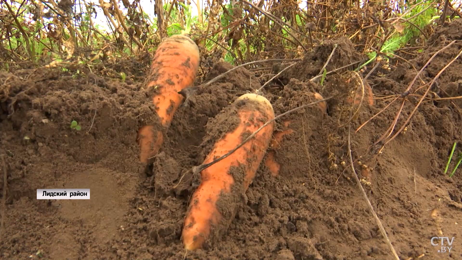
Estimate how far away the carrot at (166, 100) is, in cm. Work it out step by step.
Endpoints: (186, 35), (143, 164)
Physical size ≈ 16.1 cm
Apparent size = √((186 - 143)² + (164 - 35)²) = 136 px
Focal length ≈ 400 px
Distance = focal length × physical size / apparent size = 400 × 16.1 / 136 = 47.4 cm
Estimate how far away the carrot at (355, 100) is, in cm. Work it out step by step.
Endpoints: (357, 72), (342, 127)
Physical size ≈ 6.2 cm
Apparent size = √((357 - 342)² + (127 - 72)²) = 57 px
Distance = focal length × physical size / apparent size = 400 × 6.2 / 57 = 43.5 cm
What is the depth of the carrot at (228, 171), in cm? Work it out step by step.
Endpoints: (262, 96), (190, 250)
Physical size ≈ 17.8 cm
Apparent size = √((262 - 190)² + (250 - 96)²) = 170 px
Distance = focal length × physical size / apparent size = 400 × 17.8 / 170 = 41.9 cm
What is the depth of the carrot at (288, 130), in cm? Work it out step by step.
Endpoints: (322, 96), (266, 165)
Physical size ≈ 10.3 cm
Apparent size = √((322 - 266)² + (165 - 96)²) = 89 px
Distance = focal length × physical size / apparent size = 400 × 10.3 / 89 = 46.3 cm
